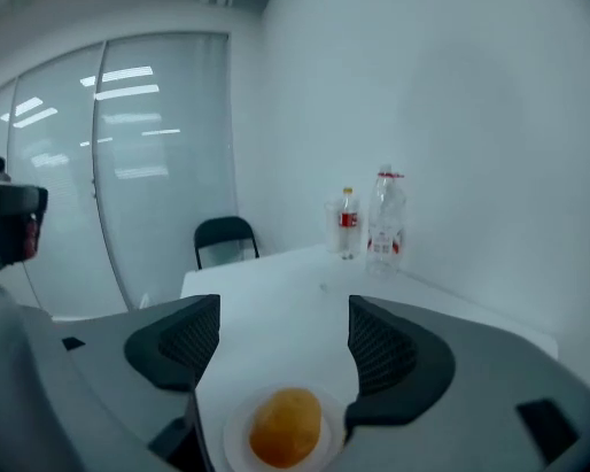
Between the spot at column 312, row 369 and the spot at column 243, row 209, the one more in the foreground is the spot at column 312, row 369.
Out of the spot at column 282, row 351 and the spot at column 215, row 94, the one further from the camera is the spot at column 215, row 94.
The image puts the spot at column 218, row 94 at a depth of 1.072 m.
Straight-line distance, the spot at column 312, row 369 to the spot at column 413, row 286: 0.355 m.
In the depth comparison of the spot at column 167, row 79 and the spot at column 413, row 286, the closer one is the spot at column 413, row 286.
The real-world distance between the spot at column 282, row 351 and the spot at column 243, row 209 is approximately 1.278 m.
